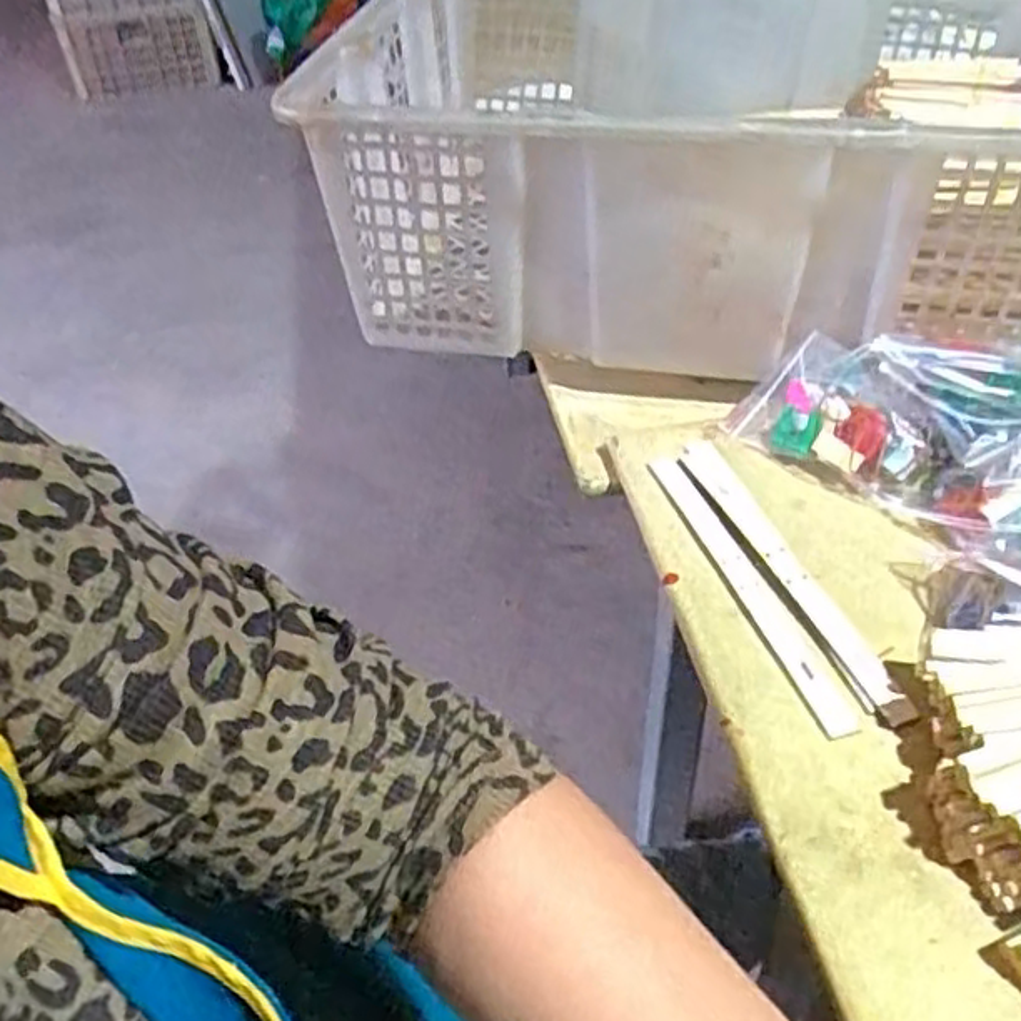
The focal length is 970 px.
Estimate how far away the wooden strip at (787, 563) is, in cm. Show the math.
Endpoints: (690, 445), (890, 701)
Actual size ≈ 16.8 cm
Size in pixels = √((890 − 690)² + (701 − 445)²) = 325 px
Distance from the camera = focal length × actual size / size in pixels = 970 × 16.8 / 325 = 50.1 cm
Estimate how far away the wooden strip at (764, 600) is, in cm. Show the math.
Endpoints: (661, 458), (849, 736)
Actual size ≈ 16.9 cm
Size in pixels = √((849 − 661)² + (736 − 458)²) = 336 px
Distance from the camera = focal length × actual size / size in pixels = 970 × 16.9 / 336 = 48.8 cm
